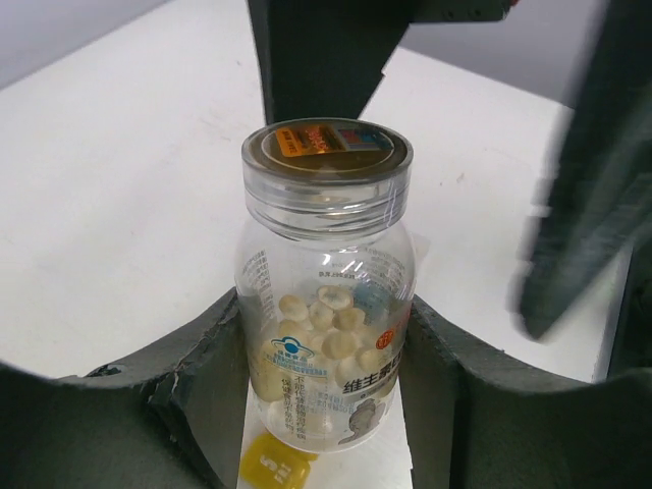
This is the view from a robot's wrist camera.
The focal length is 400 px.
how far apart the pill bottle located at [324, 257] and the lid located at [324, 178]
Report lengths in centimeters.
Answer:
2.0 centimeters
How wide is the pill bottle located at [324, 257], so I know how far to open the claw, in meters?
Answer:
0.049 meters
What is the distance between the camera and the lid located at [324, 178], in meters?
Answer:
0.080 meters
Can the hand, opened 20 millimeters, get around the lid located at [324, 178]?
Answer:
no
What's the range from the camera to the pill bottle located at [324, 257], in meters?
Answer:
0.092 meters
